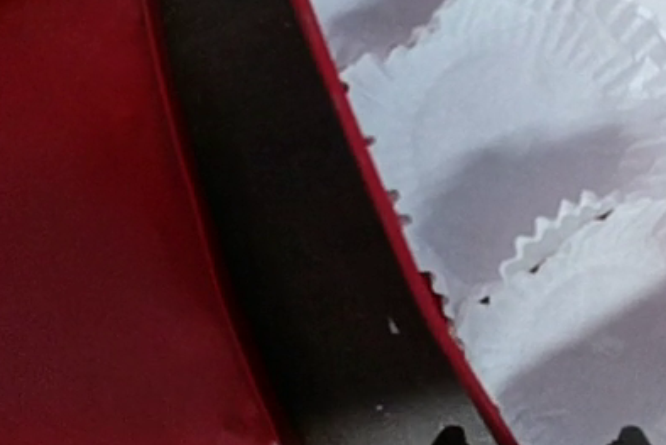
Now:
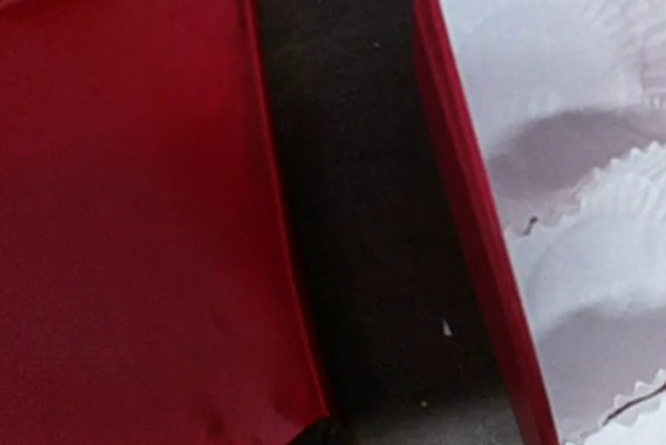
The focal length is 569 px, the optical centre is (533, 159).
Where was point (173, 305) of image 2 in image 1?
[107, 333]
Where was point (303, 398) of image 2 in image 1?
[253, 416]
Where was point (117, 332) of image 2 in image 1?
[57, 367]
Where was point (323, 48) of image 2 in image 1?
[231, 36]
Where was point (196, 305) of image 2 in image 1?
[131, 330]
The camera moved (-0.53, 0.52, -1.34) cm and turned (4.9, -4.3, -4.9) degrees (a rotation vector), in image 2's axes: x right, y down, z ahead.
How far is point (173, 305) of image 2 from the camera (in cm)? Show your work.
Match in image 1: (107, 333)
Lens distortion: too large to triangulate
Estimated depth ≈ 12.7 cm
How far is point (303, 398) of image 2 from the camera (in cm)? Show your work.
Match in image 1: (253, 416)
Lens distortion: too large to triangulate
Estimated depth ≈ 13.0 cm
